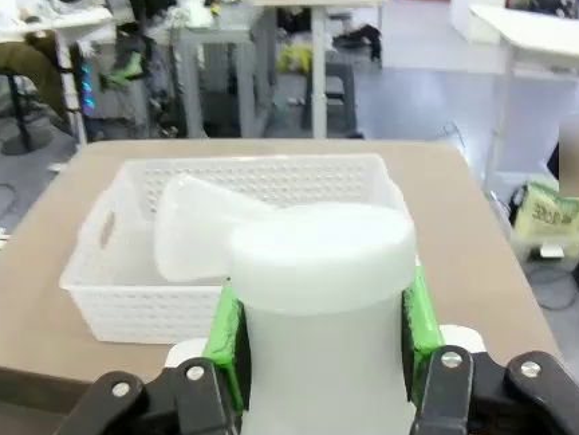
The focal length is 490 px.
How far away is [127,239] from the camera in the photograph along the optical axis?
495 millimetres

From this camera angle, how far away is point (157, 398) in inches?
4.10

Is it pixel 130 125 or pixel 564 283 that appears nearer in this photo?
pixel 564 283

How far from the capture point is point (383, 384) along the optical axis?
12.8 cm

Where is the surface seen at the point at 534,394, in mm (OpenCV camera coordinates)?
(49, 37, 86)

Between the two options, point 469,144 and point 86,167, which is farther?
point 469,144

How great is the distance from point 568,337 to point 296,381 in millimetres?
1655

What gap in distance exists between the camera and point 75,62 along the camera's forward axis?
2223 mm

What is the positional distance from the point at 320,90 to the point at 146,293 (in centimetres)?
191.3

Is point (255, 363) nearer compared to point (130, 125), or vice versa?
point (255, 363)

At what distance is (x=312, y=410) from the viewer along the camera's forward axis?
128 mm

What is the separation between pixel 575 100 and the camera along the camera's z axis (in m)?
3.402

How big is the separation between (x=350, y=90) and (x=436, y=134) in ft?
1.920

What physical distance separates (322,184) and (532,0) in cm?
550.9

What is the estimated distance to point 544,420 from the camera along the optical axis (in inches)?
3.25

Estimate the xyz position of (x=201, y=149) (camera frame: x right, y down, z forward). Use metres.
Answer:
(-0.132, -0.100, 0.715)

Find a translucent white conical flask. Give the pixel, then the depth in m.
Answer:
(322,259), 0.117 m

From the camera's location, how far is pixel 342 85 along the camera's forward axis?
2811 millimetres
